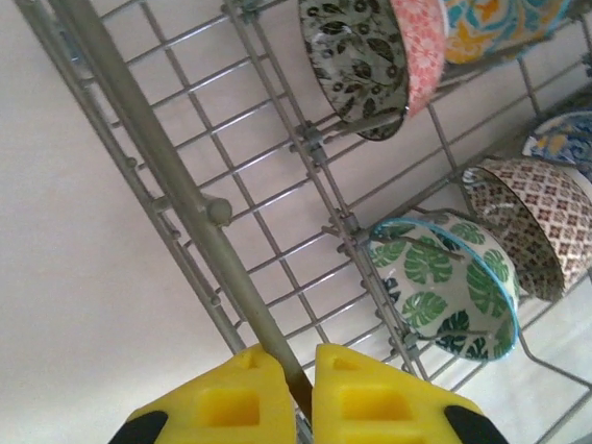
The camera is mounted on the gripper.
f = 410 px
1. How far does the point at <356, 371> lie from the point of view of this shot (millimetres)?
Roughly 77 mm.
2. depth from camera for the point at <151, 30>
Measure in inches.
Roughly 11 in.
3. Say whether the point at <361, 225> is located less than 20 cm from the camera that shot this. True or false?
false
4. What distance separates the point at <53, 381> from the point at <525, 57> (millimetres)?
It comes to 474 mm.
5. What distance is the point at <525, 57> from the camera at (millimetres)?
374 mm.
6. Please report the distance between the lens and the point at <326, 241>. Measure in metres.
0.35 m from the camera.
